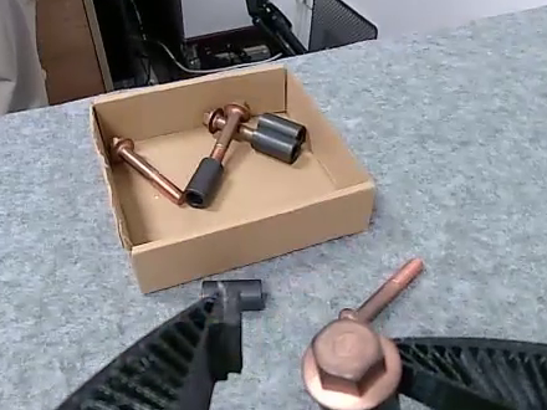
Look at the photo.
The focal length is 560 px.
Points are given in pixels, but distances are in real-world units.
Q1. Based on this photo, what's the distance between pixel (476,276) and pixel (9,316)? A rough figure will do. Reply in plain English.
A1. Looks like 30 cm.

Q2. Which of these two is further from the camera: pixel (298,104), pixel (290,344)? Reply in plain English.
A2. The farther one is pixel (298,104).

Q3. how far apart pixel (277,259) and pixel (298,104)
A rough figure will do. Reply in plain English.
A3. Best guess: 14 cm.

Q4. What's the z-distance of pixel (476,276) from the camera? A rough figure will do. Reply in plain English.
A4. Estimated at 36 cm.

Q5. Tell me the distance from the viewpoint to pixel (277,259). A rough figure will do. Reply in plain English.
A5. I'd estimate 38 cm.

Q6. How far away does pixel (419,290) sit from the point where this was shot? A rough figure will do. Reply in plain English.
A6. Maybe 35 cm.

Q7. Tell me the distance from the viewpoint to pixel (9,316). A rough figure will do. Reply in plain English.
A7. Estimated at 36 cm.

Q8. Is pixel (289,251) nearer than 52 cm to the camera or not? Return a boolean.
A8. true

